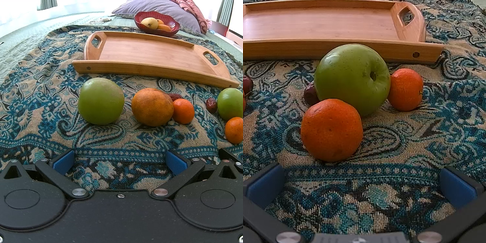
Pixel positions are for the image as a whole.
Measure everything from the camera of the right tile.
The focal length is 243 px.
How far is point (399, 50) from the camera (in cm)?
26.2
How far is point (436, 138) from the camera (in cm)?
17.1
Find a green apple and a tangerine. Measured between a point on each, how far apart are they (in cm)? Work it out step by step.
Green apple: at (352, 79), depth ≈ 16.5 cm
Tangerine: at (331, 130), depth ≈ 14.3 cm
Offset in the image plane ≈ 3.5 cm
Depth offset = 16.5 - 14.3 = 2.2 cm
Total distance = √(offset in the image plane² + depth offset²) = √(3.5² + 2.2²) = 4.1 cm
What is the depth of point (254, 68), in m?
0.258
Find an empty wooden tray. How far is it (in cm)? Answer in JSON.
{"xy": [305, 28], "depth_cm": 34.4}
